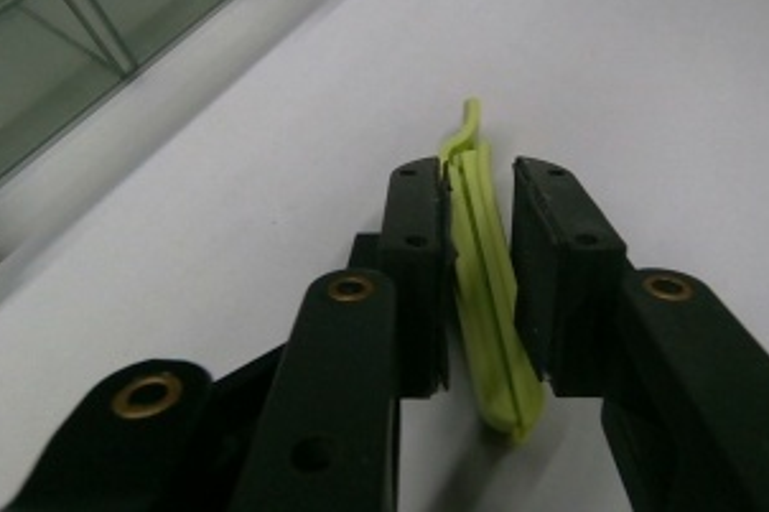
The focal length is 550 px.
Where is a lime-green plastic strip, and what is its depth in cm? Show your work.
Pixel: (487, 284)
Opposite edges: (452, 136), (520, 442)
Span in pixels = √((520 − 452)² + (442 − 136)²) = 313 px
Actual span ≈ 5.8 cm
Depth = focal length × actual span / span in pixels = 550 × 5.8 / 313 = 10.2 cm
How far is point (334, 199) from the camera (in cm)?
11.9
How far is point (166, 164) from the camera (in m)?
0.124
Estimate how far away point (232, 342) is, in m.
0.105
